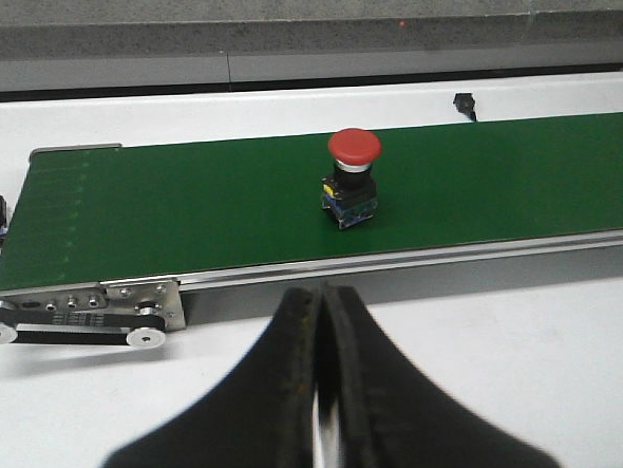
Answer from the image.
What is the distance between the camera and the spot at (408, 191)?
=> Approximately 44 centimetres.
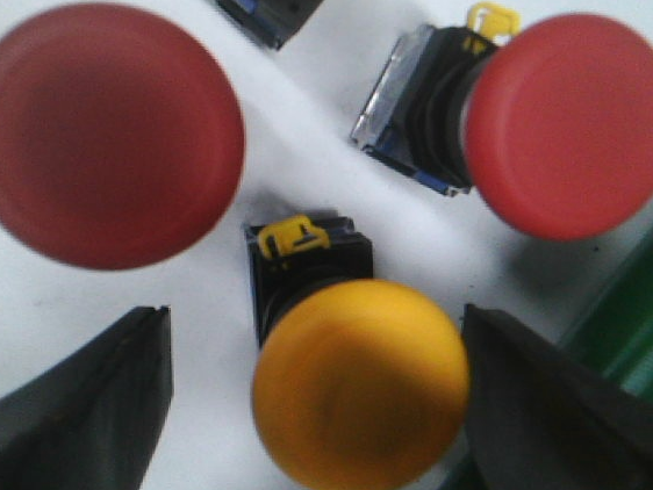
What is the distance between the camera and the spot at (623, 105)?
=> Approximately 10 centimetres.
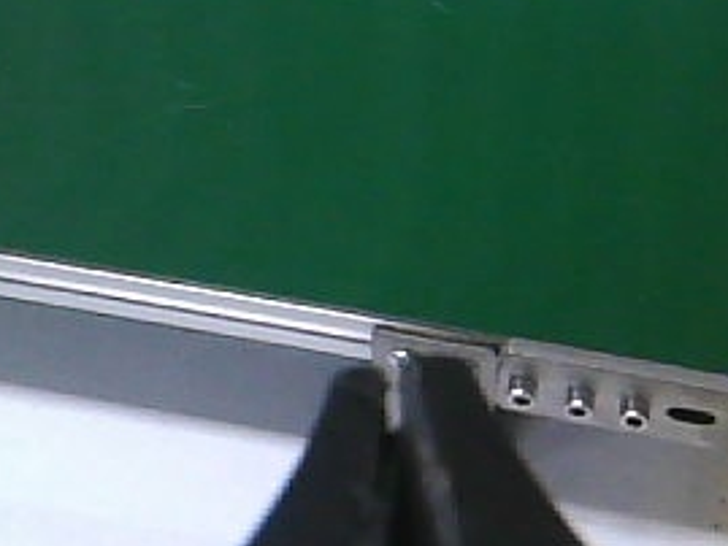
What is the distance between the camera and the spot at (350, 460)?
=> Approximately 10 centimetres.
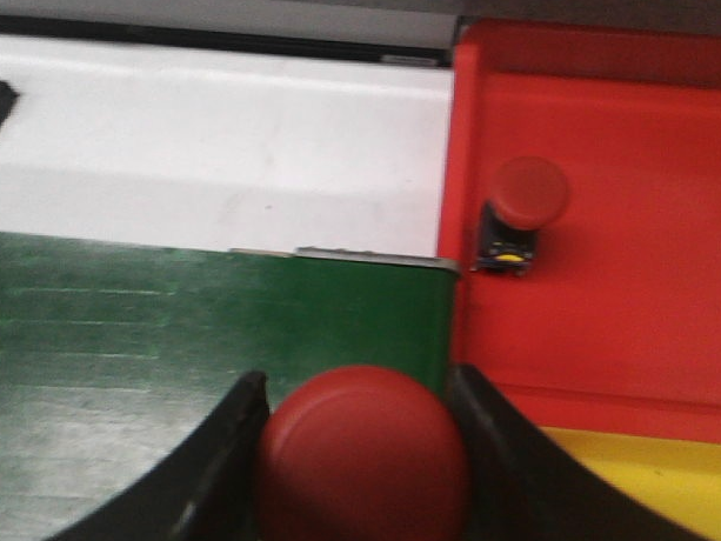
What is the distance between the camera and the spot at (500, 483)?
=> Approximately 8 centimetres.
